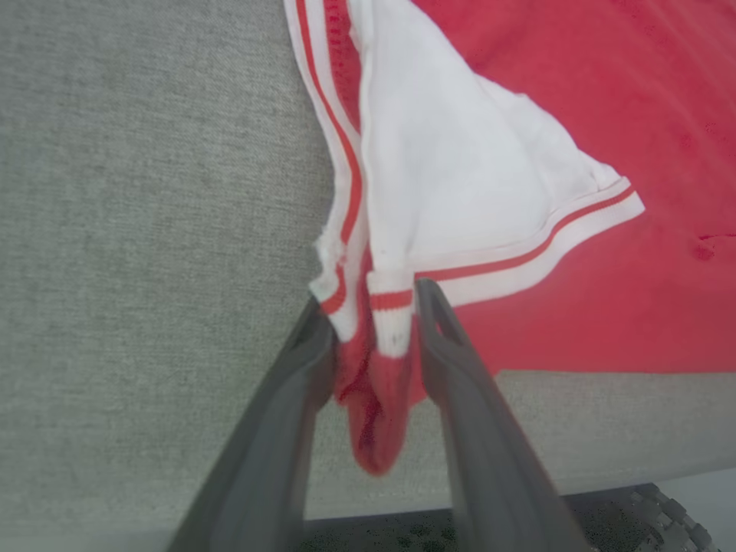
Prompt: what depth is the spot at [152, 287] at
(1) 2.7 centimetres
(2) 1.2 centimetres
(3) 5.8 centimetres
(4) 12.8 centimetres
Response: (4) 12.8 centimetres

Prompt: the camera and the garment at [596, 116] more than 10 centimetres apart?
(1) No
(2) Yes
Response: (2) Yes

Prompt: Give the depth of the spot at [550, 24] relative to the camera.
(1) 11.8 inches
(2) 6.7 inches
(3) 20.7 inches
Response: (2) 6.7 inches

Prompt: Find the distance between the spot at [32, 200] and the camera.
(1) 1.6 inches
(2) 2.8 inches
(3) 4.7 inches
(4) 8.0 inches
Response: (3) 4.7 inches

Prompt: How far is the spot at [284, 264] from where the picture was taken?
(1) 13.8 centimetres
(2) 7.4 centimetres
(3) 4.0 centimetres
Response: (1) 13.8 centimetres

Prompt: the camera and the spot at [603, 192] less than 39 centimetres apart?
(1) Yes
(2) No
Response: (1) Yes

